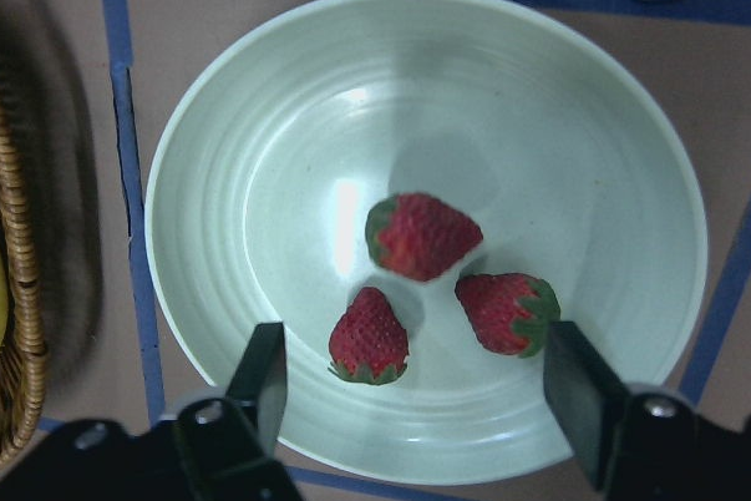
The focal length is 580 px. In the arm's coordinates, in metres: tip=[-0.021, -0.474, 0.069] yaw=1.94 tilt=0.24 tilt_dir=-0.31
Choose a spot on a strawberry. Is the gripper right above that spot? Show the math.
Strawberry: at (417, 234)
Going straight down, the gripper lands at: (430, 267)
Gap right in the picture ≈ -0.005 m
Gap up in the picture ≈ 0.012 m
Picture right, in the arm's axes = (cos(yaw), sin(yaw)) = (cos(1.94), sin(1.94)) = (-0.361, 0.933)
Picture up, in the arm's axes = (-sin(yaw), cos(yaw)) = (-0.933, -0.361)
Move = gap right × picture right + gap up × picture up = -0.005 × (-0.361, 0.933) + 0.012 × (-0.933, -0.361) = (-0.009, -0.009) m
New position = tip + move = (-0.021, -0.474) + (-0.009, -0.009) = (-0.030, -0.483) m
Distance to move = √((-0.009)² + (-0.009)²) = 0.013 m
Lined up (within 0.02 m)? 0.013 < 0.02, so yes
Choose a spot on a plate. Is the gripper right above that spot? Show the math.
Plate: at (365, 96)
Going straight down, the gripper lands at: (430, 267)
Gap right in the picture ≈ -0.026 m
Gap up in the picture ≈ 0.055 m
Picture right, in the arm's axes = (cos(yaw), sin(yaw)) = (cos(1.94), sin(1.94)) = (-0.361, 0.933)
Picture up, in the arm's axes = (-sin(yaw), cos(yaw)) = (-0.933, -0.361)
Move = gap right × picture right + gap up × picture up = -0.026 × (-0.361, 0.933) + 0.055 × (-0.933, -0.361) = (-0.042, -0.044) m
New position = tip + move = (-0.021, -0.474) + (-0.042, -0.044) = (-0.063, -0.518) m
Distance to move = √((-0.042)² + (-0.044)²) = 0.061 m
Lined up (within 0.02 m)? 0.061 ≥ 0.02, so no
